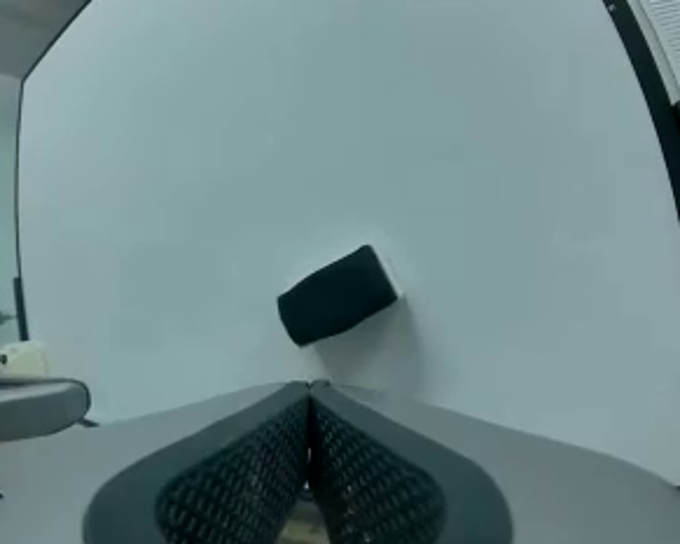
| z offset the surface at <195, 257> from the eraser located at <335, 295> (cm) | 11 |
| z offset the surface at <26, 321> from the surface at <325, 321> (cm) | 39 |
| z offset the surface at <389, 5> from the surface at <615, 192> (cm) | 4 |
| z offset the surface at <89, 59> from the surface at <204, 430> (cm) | 41 |
